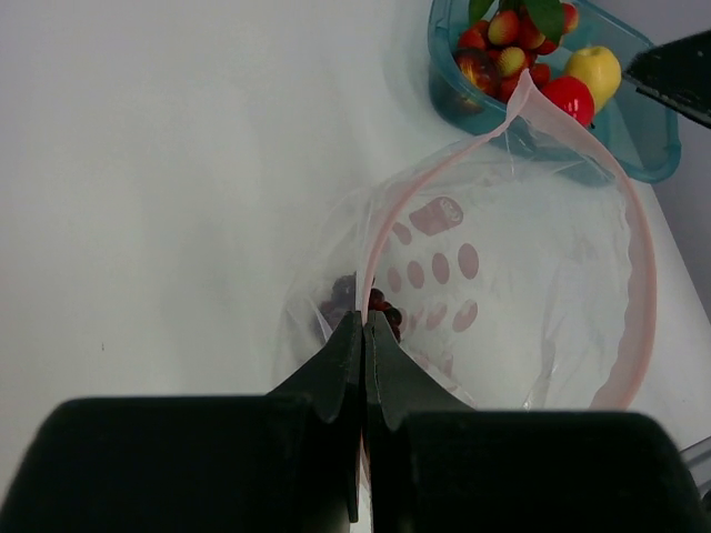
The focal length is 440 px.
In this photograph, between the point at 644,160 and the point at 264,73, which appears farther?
the point at 644,160

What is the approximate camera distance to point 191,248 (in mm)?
407

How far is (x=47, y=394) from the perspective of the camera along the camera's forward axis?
0.338m

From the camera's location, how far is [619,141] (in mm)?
643

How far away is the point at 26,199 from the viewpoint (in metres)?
0.372

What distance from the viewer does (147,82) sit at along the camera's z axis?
1.443 feet

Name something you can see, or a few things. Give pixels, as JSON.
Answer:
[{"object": "zip-top bag", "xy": [511, 267]}]

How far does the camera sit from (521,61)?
21.16 inches

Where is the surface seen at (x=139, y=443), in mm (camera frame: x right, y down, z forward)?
(-17, 13, 32)

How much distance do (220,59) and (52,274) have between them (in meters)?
0.282

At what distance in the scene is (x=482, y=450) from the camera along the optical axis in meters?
0.032

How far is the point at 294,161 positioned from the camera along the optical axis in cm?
46.9

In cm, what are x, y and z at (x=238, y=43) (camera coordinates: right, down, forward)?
(-13.9, -25.4, 48.8)

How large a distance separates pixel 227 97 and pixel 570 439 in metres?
0.501

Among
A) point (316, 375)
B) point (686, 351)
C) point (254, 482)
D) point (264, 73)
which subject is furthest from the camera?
point (686, 351)

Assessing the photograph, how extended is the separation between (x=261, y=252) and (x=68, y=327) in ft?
0.570

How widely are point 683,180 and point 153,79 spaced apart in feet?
2.381

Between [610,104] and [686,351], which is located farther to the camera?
[610,104]
